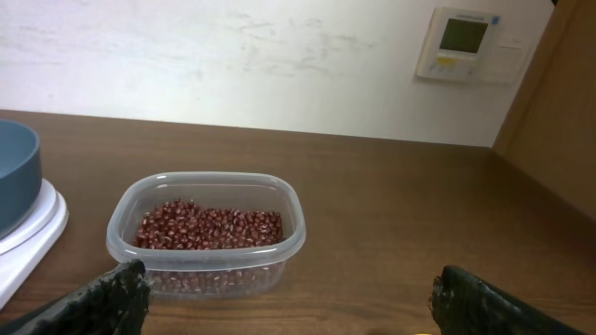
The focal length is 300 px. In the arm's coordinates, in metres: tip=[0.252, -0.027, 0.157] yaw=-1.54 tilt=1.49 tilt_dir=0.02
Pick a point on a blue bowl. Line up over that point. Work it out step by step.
Blue bowl: at (20, 140)
Where the gripper would land: below the picture
Offset right in the picture ≈ -0.267 m
Offset up in the picture ≈ 0.205 m
Picture right, in the arm's axes = (cos(yaw), sin(yaw)) = (cos(-1.54), sin(-1.54)) = (0.031, -1.000)
Picture up, in the arm's axes = (-sin(yaw), cos(yaw)) = (1.000, 0.031)
Move = offset right × picture right + offset up × picture up = -0.267 × (0.031, -1.000) + 0.205 × (1.000, 0.031) = (0.197, 0.273) m
Target = tip + move = (0.252, -0.027) + (0.197, 0.273) = (0.449, 0.246) m
Length of the move = √(0.197² + 0.273²) = 0.337 m
Lined up before the move (within 0.02 m)? 0.337 ≥ 0.02, so no
